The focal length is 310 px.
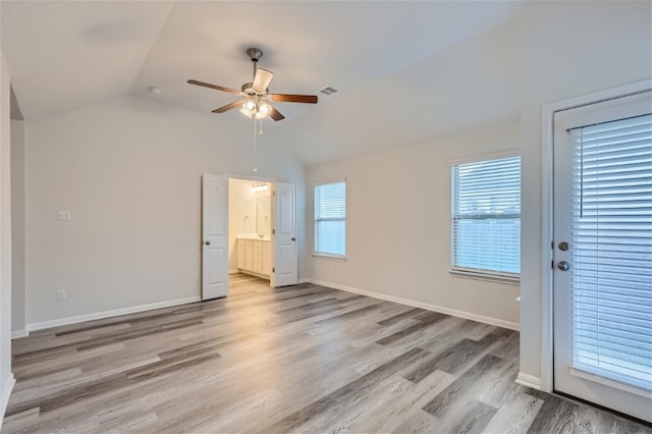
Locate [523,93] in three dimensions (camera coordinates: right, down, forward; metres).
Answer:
(1.57, -0.98, 2.49)

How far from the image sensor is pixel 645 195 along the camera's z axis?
2014 mm

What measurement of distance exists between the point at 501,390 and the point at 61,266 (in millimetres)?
5009

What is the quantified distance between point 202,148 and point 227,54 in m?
2.27

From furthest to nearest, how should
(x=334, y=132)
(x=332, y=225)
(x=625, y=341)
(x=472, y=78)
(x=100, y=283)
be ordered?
(x=332, y=225) > (x=334, y=132) > (x=100, y=283) > (x=472, y=78) > (x=625, y=341)

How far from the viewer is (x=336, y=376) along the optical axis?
8.65 ft

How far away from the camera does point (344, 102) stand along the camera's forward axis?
4.59 m

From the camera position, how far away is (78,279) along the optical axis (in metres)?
4.09

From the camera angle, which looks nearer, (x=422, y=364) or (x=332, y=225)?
(x=422, y=364)

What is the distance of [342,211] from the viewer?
6086mm

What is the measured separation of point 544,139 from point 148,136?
4915 millimetres

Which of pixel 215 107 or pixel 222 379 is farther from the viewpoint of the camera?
pixel 215 107

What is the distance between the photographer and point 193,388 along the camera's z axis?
8.00ft

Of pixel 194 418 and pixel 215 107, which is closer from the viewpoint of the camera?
pixel 194 418

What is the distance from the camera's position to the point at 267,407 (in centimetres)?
221

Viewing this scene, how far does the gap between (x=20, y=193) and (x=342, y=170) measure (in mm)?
4579

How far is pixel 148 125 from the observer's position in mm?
4660

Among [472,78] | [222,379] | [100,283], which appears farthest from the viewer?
[100,283]

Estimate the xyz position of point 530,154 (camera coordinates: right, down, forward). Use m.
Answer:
(1.59, -0.49, 2.44)

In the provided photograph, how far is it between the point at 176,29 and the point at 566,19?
3181mm

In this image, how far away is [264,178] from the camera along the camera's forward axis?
5980 millimetres

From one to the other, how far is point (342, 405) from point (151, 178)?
163 inches

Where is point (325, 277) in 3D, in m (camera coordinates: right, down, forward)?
(-0.01, 1.23, 6.36)
